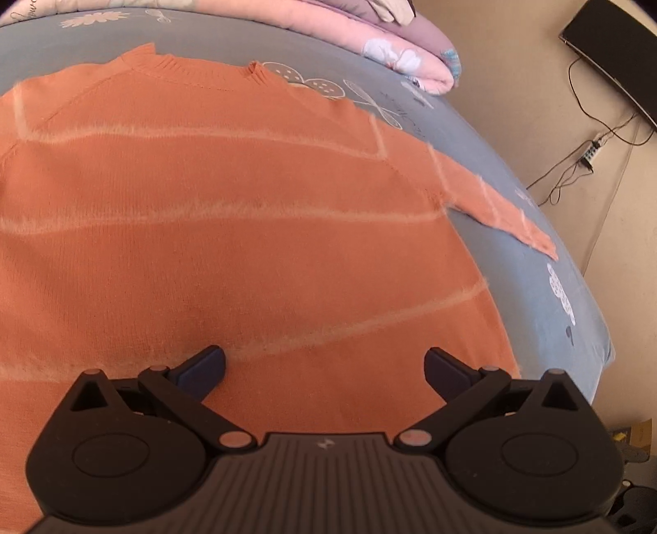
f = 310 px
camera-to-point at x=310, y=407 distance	153 mm
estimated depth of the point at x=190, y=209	176 mm
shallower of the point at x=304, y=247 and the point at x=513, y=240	the point at x=304, y=247
